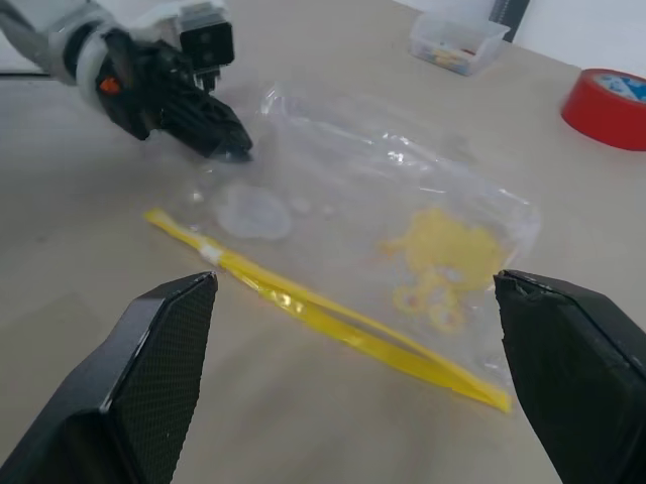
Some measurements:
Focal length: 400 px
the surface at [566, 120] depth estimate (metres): 0.458
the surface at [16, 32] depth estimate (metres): 0.278
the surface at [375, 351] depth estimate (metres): 0.210
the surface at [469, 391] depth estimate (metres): 0.197
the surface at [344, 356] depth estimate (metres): 0.206
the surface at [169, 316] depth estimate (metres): 0.072
